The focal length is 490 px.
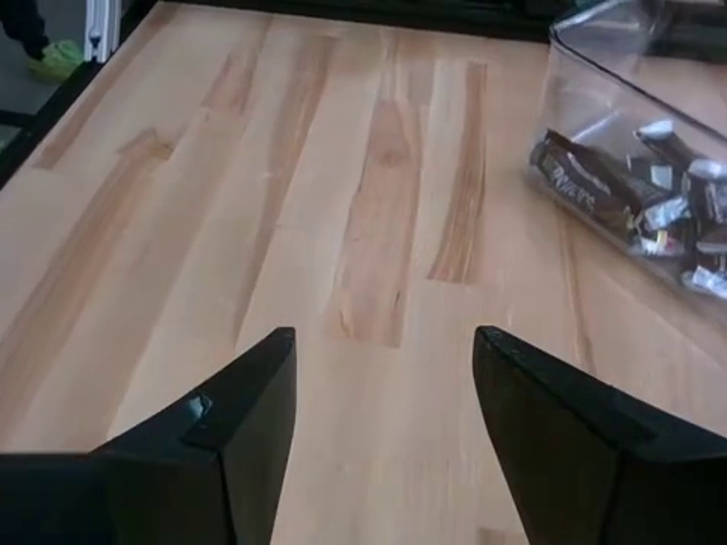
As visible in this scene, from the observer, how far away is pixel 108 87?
390mm

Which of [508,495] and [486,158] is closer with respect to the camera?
[508,495]

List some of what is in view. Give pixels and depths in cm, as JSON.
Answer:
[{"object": "dark silver-grey candy", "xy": [627, 188], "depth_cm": 30.4}]

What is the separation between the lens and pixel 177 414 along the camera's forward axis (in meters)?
0.067

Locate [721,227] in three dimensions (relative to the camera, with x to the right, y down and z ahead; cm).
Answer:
(21.7, -2.7, 30.3)

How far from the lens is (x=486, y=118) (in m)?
0.384

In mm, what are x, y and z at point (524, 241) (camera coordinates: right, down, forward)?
(101, -20, 313)

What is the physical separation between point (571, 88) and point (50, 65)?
6.890 feet

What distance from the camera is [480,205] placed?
330 millimetres

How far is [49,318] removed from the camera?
0.874 ft

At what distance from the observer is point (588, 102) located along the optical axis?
291mm

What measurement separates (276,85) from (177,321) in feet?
0.732

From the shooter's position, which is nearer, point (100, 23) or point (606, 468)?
point (606, 468)

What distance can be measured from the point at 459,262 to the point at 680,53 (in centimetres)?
32.6

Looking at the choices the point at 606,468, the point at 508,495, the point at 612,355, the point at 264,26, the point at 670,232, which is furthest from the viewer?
the point at 264,26

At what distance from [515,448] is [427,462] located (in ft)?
0.488

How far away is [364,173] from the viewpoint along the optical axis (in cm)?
34.3

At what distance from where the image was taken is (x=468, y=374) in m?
0.259
